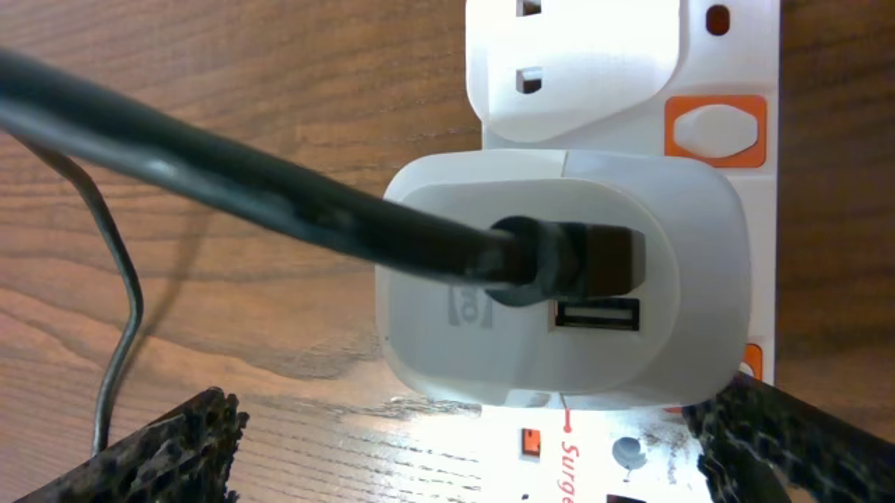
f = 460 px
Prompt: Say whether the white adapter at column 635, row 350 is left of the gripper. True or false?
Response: False.

